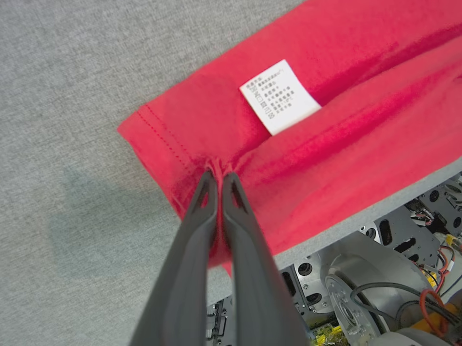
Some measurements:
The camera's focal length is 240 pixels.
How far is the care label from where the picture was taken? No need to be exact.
0.13 metres.

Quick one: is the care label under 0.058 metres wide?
Yep.

